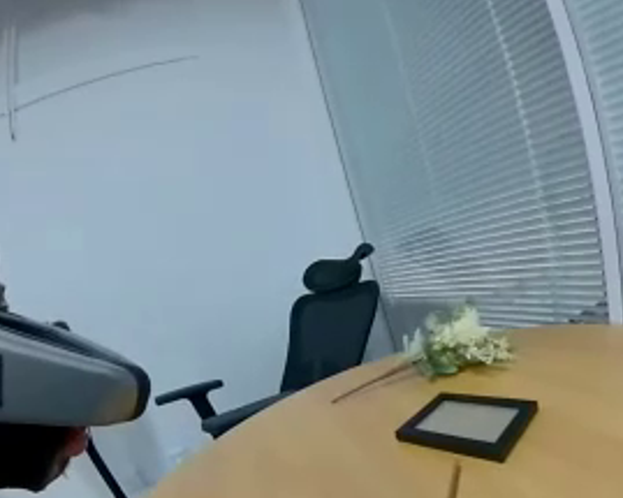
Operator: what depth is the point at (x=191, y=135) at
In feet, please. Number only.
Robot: 5.3
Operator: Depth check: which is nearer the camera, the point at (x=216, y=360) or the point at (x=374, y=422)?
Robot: point at (x=374, y=422)
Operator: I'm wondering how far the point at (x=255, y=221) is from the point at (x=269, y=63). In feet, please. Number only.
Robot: 2.4
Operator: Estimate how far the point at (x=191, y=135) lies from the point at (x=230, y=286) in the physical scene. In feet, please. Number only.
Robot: 2.2
